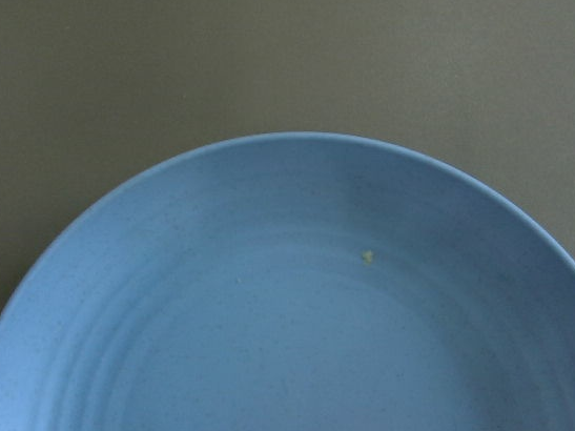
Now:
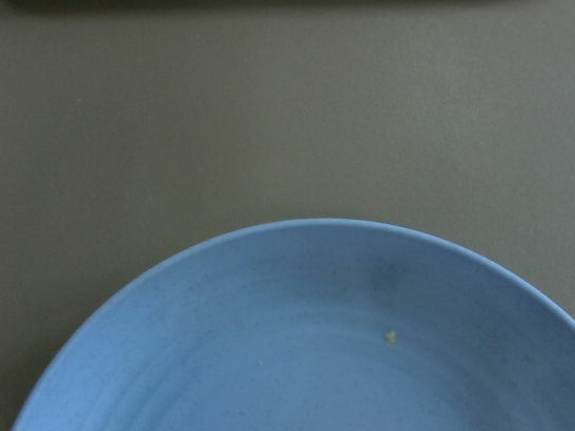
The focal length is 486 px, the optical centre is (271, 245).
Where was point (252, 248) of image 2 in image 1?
[231, 164]
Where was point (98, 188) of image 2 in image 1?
[83, 113]
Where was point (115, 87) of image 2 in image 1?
[101, 13]
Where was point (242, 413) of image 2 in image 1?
[220, 328]
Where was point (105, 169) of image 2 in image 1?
[91, 94]
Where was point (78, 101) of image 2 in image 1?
[65, 27]
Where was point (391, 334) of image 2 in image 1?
[368, 254]
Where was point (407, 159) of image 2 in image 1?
[391, 85]
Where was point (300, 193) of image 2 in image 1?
[283, 119]
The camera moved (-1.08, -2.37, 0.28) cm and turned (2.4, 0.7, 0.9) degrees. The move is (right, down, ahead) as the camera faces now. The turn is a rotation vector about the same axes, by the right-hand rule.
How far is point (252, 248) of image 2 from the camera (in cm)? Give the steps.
In image 1: (231, 164)
Lens distortion: small
Without the rotation = (231, 164) rotated by (-2.4, -0.7, -0.9) degrees = (224, 185)
Parallax in y = 185 - 248 = -63 px
Pixels from centre = 185 - 245 = -60 px
Depth = (focal length * move down - pixels from centre * move ahead) / parallax = (486 * (-2.37) - (-60) * 0.28) / (-63) = (-1151.82 - (-16.8)) / (-63) = -1135.02 / (-63) = 18.0 cm
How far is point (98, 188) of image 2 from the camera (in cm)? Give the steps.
In image 1: (83, 113)
Lens distortion: small
Without the rotation = (83, 113) rotated by (-2.4, -0.7, -0.9) degrees = (76, 137)
Parallax in y = 137 - 188 = -51 px
Pixels from centre = 137 - 245 = -108 px
Depth = (focal length * move down - pixels from centre * move ahead) / parallax = (486 * (-2.37) - (-108) * 0.28) / (-51) = (-1151.82 - (-30.24)) / (-51) = -1121.58 / (-51) = 22.0 cm
